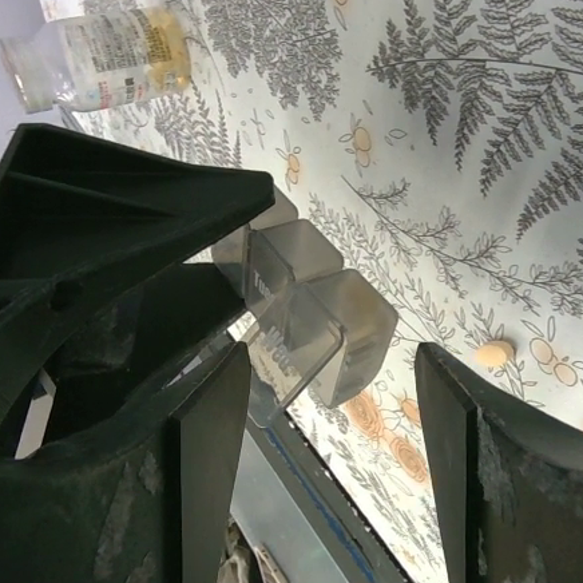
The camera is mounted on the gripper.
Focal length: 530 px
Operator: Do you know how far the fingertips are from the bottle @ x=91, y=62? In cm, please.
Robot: 24
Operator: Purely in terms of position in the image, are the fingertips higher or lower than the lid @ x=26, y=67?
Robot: lower
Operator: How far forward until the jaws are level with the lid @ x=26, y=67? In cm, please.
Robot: 18
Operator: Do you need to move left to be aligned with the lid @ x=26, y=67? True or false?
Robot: true
